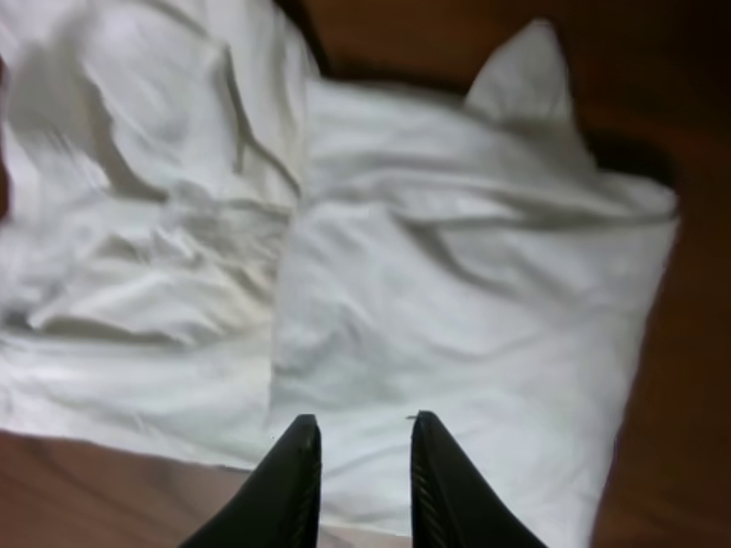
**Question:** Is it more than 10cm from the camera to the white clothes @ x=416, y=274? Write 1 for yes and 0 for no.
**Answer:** 1

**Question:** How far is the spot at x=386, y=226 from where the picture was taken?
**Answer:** about 21cm

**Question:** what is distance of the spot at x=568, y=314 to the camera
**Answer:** about 20cm

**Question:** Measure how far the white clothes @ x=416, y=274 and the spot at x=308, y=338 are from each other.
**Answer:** about 6cm

